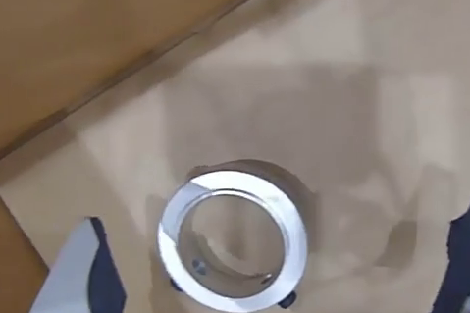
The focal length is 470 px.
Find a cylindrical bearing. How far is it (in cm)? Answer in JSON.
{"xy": [198, 272], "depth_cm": 15.7}
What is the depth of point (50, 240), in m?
0.173
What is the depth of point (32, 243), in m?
0.175
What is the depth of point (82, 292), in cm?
9.2
